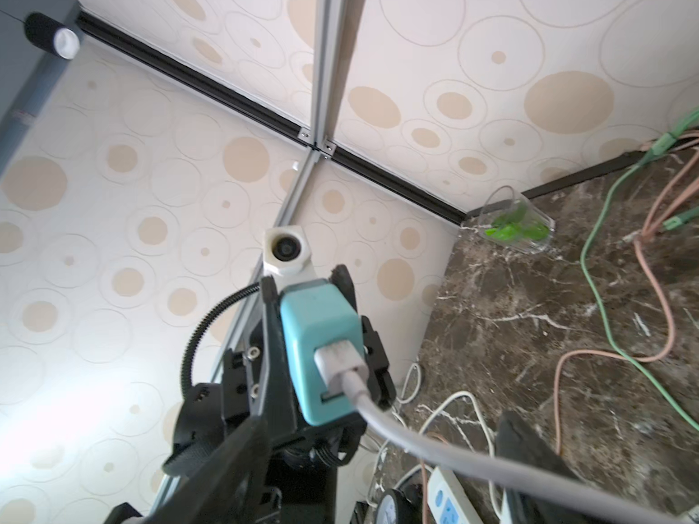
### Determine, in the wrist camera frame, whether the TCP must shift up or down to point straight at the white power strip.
Down

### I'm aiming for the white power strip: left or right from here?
Right

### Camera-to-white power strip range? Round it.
44 cm

